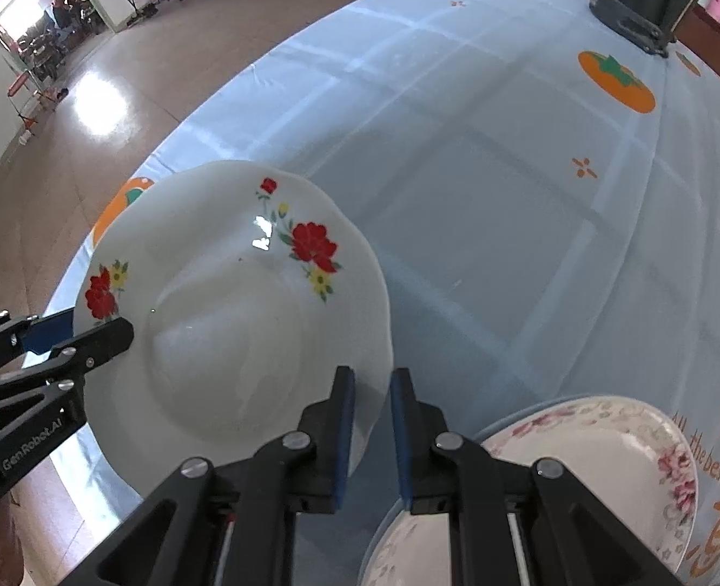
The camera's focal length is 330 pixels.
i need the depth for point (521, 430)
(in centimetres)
10.8
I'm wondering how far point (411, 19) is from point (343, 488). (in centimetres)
36.3
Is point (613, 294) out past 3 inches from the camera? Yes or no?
Yes
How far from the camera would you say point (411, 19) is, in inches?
9.5
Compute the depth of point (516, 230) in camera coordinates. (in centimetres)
16.6
